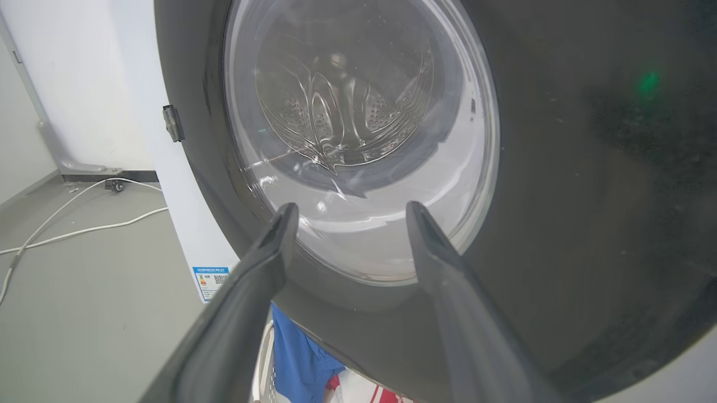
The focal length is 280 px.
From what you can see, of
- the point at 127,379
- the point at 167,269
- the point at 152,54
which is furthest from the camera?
the point at 167,269

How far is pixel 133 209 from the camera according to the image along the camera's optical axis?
0.923 metres

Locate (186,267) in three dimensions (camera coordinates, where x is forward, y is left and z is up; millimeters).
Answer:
(731, 456, -198)

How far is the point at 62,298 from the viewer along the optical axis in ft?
2.046

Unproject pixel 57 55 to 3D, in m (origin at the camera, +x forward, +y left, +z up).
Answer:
(0.803, 0.931, 0.431)

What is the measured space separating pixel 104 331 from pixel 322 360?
0.502 meters

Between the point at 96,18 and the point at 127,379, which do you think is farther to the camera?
the point at 96,18

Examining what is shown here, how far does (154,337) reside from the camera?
565mm

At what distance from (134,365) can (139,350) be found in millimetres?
29

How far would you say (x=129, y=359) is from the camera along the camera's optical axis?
52.4cm

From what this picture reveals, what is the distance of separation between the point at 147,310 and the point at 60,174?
0.806 metres

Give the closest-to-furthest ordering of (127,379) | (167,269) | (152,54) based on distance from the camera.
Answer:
(152,54)
(127,379)
(167,269)

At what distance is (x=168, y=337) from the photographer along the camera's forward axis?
22.35 inches

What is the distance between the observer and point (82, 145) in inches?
37.84

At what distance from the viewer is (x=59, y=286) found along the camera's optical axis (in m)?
0.648

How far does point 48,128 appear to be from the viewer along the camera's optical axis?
0.913 m

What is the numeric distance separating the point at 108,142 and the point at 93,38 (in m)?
0.351

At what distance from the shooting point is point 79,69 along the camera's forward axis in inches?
32.76

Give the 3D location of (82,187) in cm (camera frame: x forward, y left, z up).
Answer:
(100.3, 103.3, 2.4)

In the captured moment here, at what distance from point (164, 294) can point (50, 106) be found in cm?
81.4

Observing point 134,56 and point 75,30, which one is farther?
point 75,30

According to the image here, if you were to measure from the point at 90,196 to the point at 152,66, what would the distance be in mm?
957

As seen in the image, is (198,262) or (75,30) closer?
(198,262)
